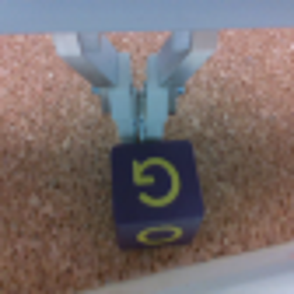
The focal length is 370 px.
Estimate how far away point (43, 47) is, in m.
0.232
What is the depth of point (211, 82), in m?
0.223
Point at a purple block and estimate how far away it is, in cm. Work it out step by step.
Position in the image: (155, 190)
Opposite edges: (113, 194), (197, 194)
Span in pixels = 197 - 113 = 84 px
Actual span ~ 3.3 cm
Depth = focal length * actual span / span in pixels = 370 * 3.3 / 84 = 14.5 cm
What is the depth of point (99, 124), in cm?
20.5
